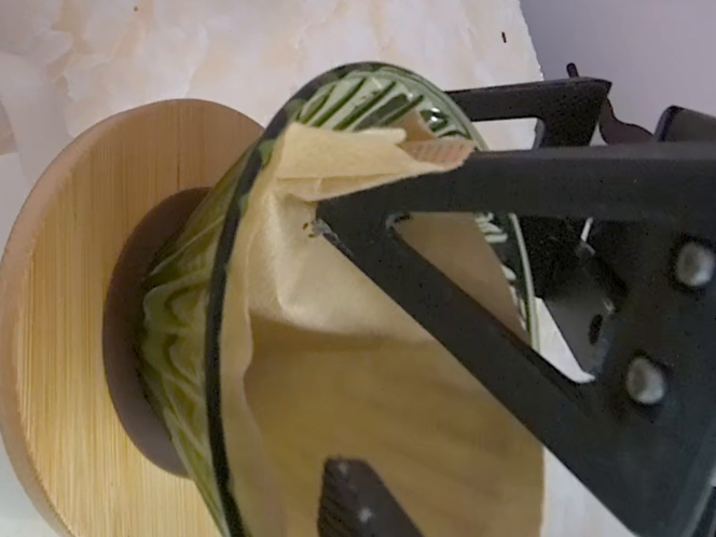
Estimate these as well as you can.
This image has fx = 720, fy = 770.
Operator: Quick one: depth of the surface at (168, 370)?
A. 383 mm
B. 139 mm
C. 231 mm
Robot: B
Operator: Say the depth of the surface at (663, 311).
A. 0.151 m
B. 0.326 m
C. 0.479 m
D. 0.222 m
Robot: A
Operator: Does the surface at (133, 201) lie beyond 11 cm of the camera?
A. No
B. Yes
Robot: B
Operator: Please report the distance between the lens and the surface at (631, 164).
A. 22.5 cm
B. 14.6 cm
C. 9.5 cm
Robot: B
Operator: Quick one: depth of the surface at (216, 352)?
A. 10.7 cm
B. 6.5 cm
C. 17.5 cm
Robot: A
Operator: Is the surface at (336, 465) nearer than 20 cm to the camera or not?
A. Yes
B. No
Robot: A
